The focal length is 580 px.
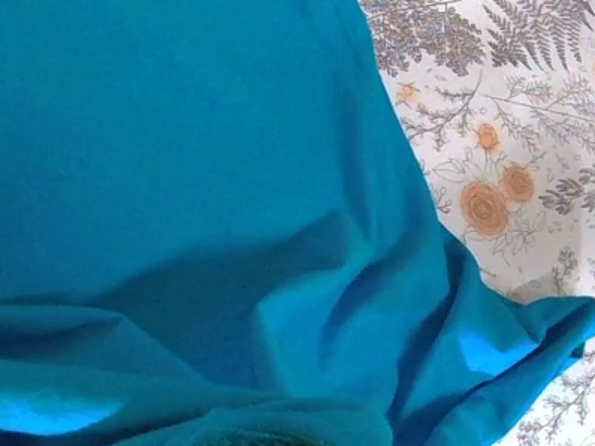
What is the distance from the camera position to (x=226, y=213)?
0.936ft

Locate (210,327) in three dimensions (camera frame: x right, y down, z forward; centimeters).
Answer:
(-3.8, 4.6, 25.9)

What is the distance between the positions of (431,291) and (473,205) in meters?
0.10

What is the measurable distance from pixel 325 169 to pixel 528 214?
164mm

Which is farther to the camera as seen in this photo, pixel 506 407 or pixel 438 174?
pixel 438 174

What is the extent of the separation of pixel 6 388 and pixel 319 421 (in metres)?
0.16

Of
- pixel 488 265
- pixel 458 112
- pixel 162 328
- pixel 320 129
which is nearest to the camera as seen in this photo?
pixel 162 328

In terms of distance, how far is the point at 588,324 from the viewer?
1.102 ft

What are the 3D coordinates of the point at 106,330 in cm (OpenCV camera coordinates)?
(-7.3, 4.2, 23.2)

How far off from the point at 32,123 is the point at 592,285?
1.174 feet

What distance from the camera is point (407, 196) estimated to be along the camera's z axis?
1.096 feet

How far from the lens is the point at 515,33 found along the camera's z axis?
451 millimetres

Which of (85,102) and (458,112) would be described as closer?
(85,102)

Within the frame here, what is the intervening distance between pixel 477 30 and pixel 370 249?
0.23 meters

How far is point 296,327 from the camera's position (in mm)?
253

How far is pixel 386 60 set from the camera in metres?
0.39

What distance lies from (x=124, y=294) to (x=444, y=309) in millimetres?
159

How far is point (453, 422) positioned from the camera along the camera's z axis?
271mm

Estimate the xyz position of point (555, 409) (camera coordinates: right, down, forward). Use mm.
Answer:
(164, 118, 345)

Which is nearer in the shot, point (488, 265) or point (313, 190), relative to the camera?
point (313, 190)

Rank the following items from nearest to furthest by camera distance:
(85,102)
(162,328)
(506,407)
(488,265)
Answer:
(162,328), (85,102), (506,407), (488,265)

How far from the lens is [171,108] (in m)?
0.29

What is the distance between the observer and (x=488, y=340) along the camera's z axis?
29.3cm
